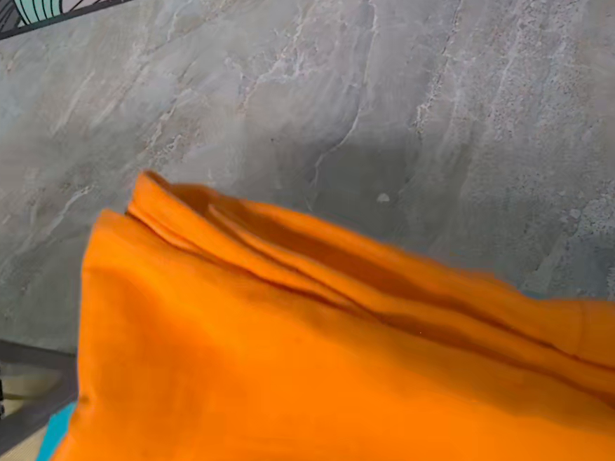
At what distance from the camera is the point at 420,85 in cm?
36.6

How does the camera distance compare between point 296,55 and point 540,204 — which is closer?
point 540,204

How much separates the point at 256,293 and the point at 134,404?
64 millimetres

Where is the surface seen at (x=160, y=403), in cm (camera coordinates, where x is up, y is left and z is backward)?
(-6.5, 5.9, -18.1)

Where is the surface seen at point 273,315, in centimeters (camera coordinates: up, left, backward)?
(-3.3, 1.4, -18.8)

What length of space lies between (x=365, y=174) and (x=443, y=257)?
0.08 m

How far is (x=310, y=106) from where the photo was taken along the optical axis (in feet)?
1.26

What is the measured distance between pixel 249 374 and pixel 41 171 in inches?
13.40

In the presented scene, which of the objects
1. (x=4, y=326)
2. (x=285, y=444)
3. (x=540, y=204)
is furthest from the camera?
(x=4, y=326)

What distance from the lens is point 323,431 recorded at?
0.599ft

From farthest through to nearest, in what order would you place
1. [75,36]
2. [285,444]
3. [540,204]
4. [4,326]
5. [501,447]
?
[75,36] → [4,326] → [540,204] → [285,444] → [501,447]

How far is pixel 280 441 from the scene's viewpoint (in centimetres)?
18.8

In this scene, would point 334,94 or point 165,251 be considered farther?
point 334,94

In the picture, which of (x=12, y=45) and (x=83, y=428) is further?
(x=12, y=45)

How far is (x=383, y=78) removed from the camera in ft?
1.24

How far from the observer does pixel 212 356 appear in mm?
182

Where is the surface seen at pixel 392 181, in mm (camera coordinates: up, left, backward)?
(30, -58, -342)

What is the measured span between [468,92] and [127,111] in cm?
28.4

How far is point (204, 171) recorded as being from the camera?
1.257 ft

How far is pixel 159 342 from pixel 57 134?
1.120 feet

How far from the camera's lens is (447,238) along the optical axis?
318 mm

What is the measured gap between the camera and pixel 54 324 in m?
0.36

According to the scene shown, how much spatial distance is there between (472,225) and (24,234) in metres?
0.37
